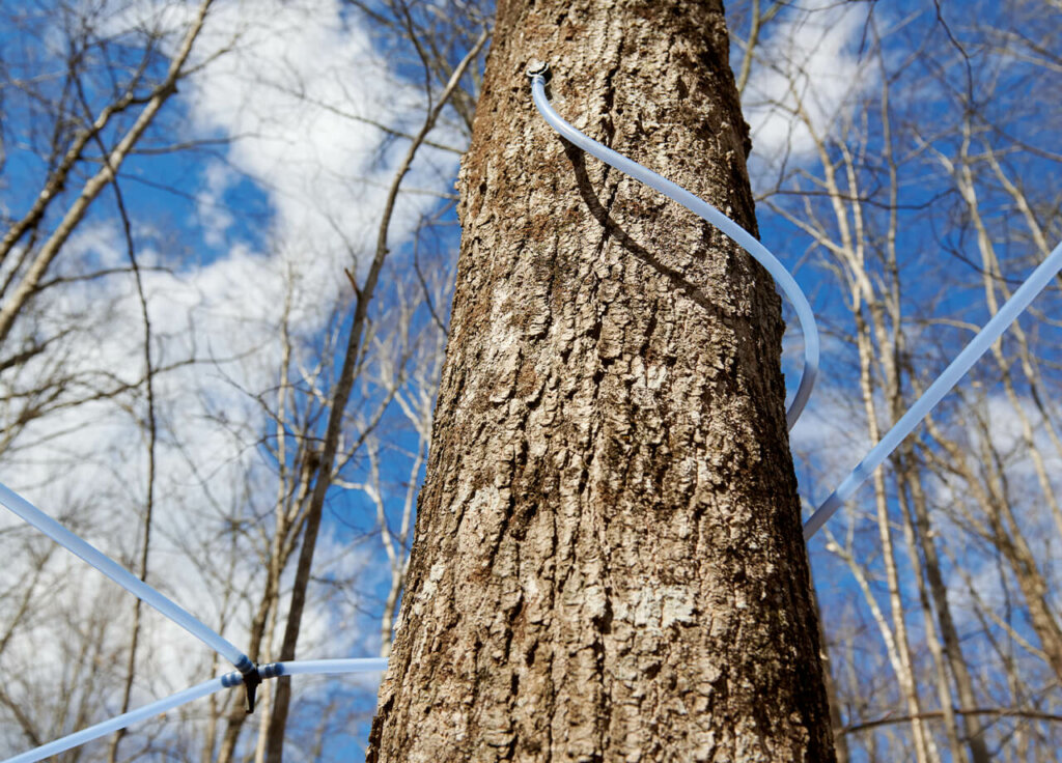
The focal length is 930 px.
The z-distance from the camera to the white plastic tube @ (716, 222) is 0.61 m.
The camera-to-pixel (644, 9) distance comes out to 0.75 m.
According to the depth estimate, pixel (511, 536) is 0.52 m from the camera.
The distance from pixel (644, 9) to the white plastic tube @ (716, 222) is 0.24 m.
